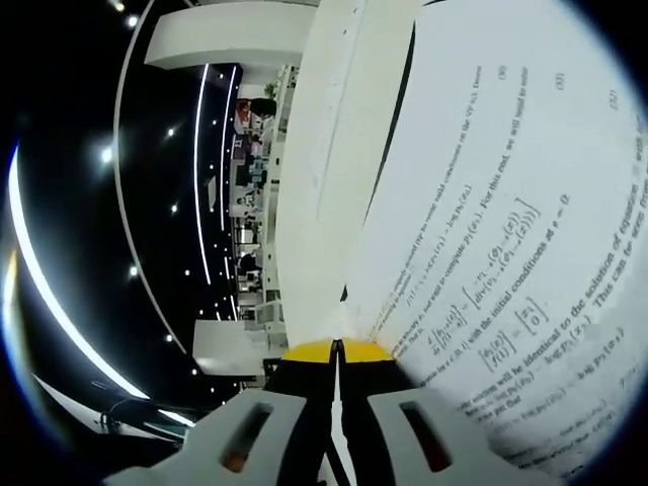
foreground pick, the spot at pixel (209, 120) vs the spot at pixel (459, 253) - The spot at pixel (459, 253)
foreground pick, the spot at pixel (403, 71) vs the spot at pixel (342, 203) - The spot at pixel (403, 71)
foreground pick, the spot at pixel (303, 171) vs the spot at pixel (348, 154) - The spot at pixel (348, 154)
depth at the spot at pixel (269, 307) - 291.3 cm
3D dist the spot at pixel (269, 307) to the spot at pixel (303, 171) - 288.5 cm
spatial distance the spot at pixel (348, 154) to the spot at pixel (342, 203) - 4.1 cm
